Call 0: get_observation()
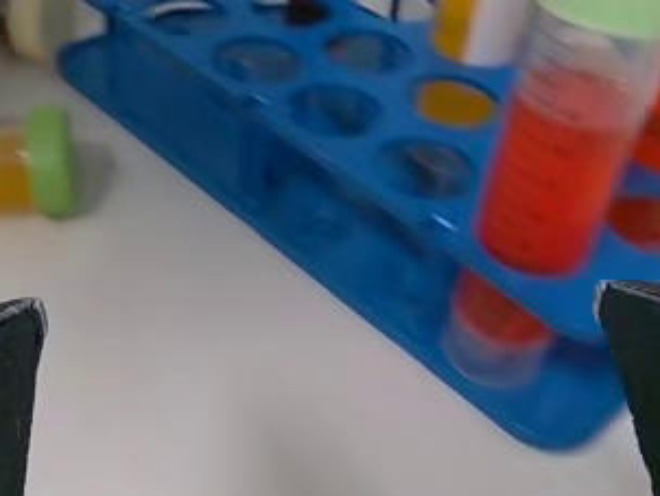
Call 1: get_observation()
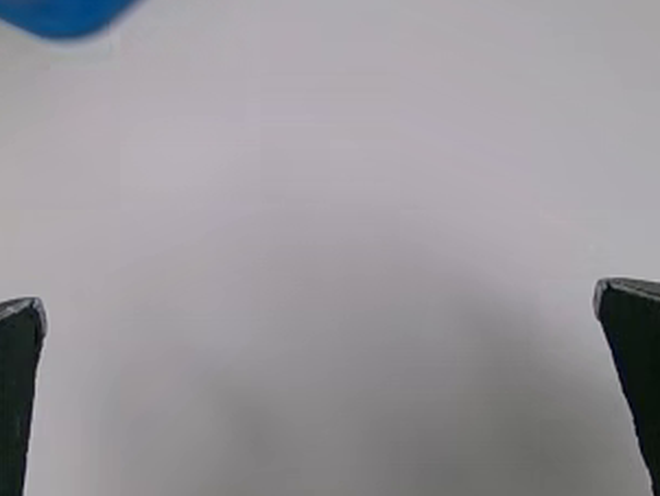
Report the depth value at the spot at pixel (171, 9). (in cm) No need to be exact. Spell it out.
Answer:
Twenty-seven centimetres.
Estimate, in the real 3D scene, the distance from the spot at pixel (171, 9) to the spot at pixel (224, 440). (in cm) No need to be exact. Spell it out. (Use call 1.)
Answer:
Sixteen centimetres.
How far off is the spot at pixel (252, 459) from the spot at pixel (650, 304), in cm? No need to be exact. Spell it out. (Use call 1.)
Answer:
Nine centimetres.
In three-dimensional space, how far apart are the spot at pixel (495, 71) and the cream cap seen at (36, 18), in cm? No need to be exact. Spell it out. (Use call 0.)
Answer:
Seventeen centimetres.
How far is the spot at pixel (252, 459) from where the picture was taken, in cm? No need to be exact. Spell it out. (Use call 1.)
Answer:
Sixteen centimetres.
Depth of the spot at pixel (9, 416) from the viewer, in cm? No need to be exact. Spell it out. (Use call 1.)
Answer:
Nine centimetres.
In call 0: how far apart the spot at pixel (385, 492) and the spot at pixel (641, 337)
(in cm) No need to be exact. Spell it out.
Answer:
Twelve centimetres.
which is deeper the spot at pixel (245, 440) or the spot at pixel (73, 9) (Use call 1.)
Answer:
The spot at pixel (73, 9).
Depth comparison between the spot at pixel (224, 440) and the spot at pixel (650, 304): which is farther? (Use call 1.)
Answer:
The spot at pixel (224, 440).
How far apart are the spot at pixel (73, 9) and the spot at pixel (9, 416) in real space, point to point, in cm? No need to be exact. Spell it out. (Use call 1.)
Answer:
Twenty centimetres.
